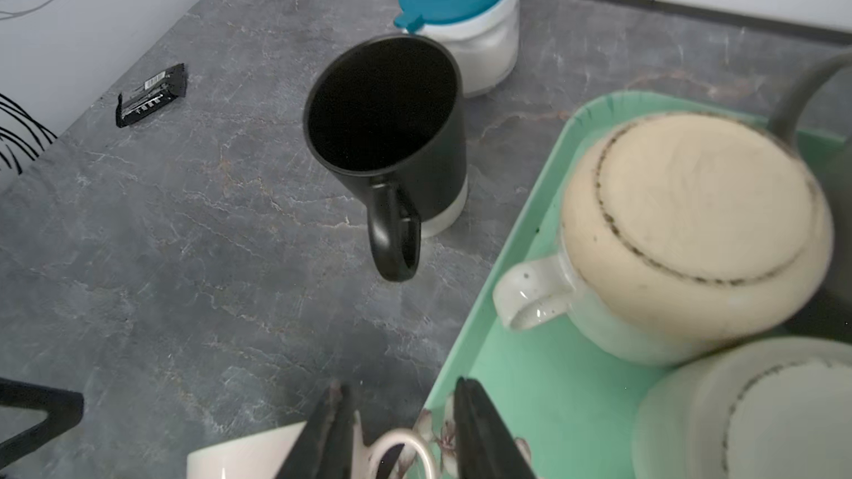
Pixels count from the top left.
- You're trying to reach the green tray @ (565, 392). Move left or right? Reply in plain English.
- Pretty sure it's right.
- You're trying to reach the black mug. Move left or right? Reply in plain English.
- Pretty sure it's left.
- how far is the handle @ (394, 229) in front of gripper along the direction its pointing
In inches, please. Reply in plain English.
- Still 3.5 inches.
- Sideways, where's the handle @ (394, 229) compared to the fingertips? In inches, please. Reply in plain English.
- About 0.1 inches left.
